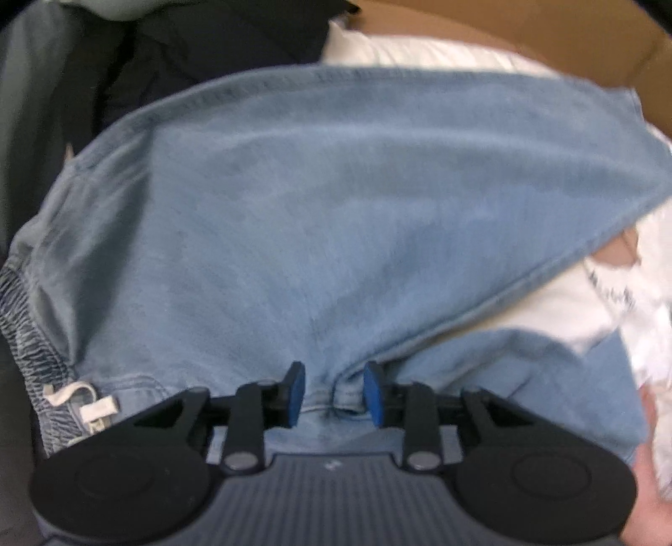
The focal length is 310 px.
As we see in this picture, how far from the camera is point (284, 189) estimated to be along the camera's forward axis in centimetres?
18.2

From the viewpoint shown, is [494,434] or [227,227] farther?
[227,227]

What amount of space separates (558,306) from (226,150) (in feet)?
0.88

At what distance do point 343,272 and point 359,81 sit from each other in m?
0.15

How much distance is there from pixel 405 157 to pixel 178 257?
0.16 metres

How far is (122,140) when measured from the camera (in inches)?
6.77

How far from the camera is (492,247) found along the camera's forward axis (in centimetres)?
18.6

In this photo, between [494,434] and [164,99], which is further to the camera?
[164,99]

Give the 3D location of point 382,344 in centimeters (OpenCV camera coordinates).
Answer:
(2.8, 2.7, 16.4)

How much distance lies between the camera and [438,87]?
0.21 meters

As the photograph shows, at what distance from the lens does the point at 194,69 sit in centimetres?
16.6

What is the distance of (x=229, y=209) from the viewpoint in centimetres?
18.0

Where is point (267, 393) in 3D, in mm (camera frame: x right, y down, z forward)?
(-21, 33, 99)

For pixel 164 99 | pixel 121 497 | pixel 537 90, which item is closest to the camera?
pixel 121 497

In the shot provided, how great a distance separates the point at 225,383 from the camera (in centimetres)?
16.6

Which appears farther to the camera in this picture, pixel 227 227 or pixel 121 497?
pixel 227 227

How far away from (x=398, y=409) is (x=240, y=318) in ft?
0.36

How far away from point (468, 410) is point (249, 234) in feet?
0.49

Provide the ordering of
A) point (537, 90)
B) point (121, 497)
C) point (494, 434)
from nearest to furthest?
point (121, 497)
point (494, 434)
point (537, 90)

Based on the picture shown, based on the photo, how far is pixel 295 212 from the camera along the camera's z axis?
18.1 cm

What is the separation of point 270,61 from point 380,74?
8.7 centimetres

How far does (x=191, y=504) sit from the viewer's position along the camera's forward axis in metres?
0.04

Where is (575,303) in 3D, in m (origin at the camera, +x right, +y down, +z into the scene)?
(0.200, 0.008, 0.196)
